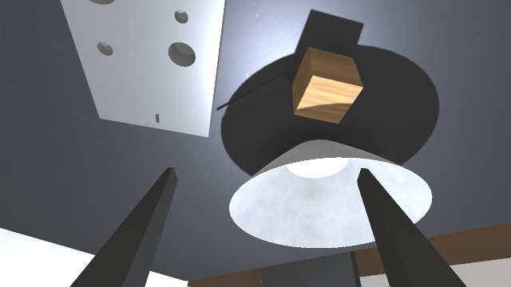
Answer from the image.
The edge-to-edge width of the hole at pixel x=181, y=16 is 1.2 centimetres.
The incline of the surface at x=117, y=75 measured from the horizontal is 0°.
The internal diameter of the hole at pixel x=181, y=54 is 2.7 centimetres.
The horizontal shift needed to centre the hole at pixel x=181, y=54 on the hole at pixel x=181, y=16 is 3.8 centimetres.
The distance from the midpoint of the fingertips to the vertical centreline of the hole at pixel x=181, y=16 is 7.8 centimetres.
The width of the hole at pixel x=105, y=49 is 1.4 centimetres.
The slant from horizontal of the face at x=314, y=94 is 0°.
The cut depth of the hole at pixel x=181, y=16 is 0.8 centimetres.
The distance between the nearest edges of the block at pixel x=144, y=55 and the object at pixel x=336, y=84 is 8.7 centimetres.
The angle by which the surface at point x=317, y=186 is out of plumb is 43°.
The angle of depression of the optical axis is 40°.
